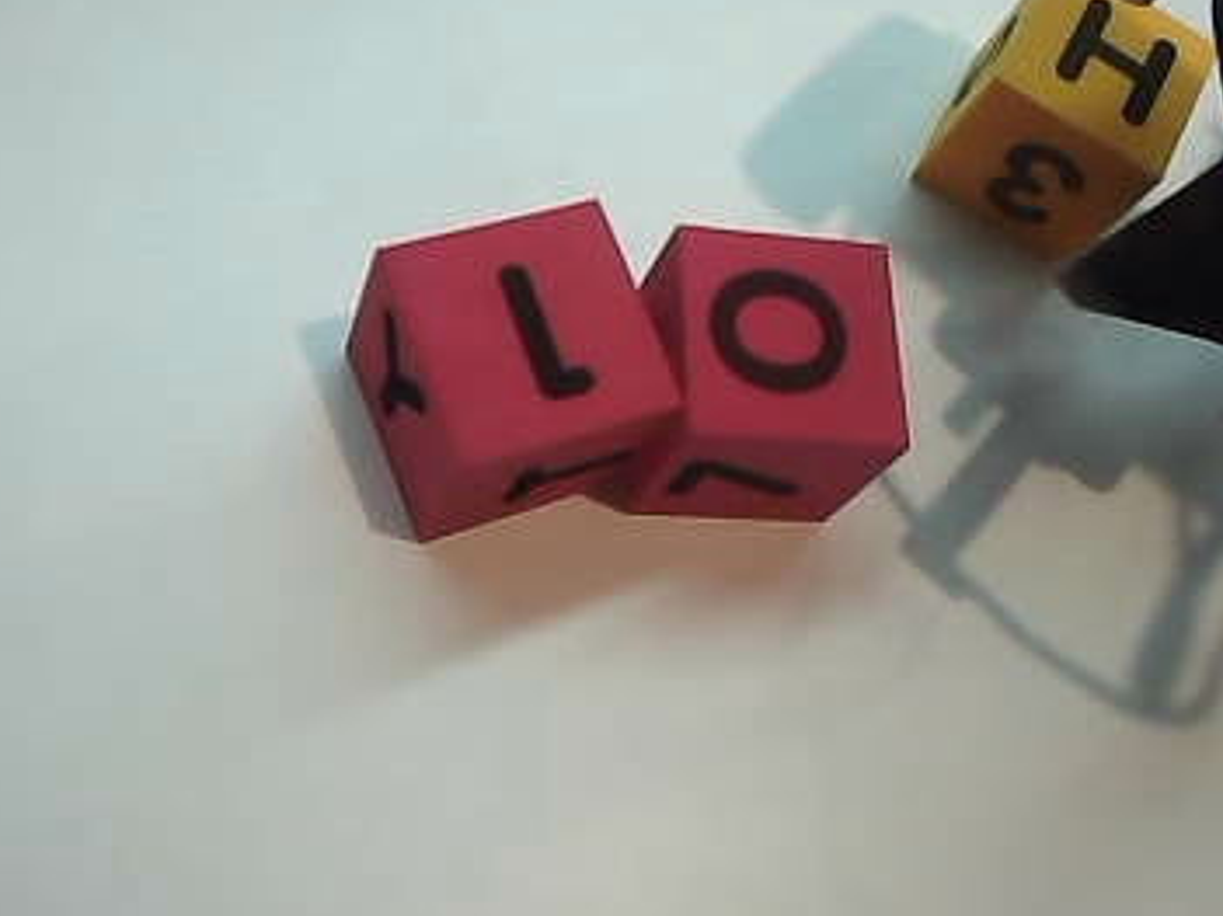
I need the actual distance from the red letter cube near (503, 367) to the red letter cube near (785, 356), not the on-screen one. About 6.1 cm, straight-line.
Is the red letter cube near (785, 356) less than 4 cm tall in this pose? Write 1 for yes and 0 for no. 0
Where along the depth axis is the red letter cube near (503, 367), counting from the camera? It's about 31.6 cm away.
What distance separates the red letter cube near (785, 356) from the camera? I'd estimate 33.7 cm.
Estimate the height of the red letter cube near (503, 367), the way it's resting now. It stands 5.1 cm high.
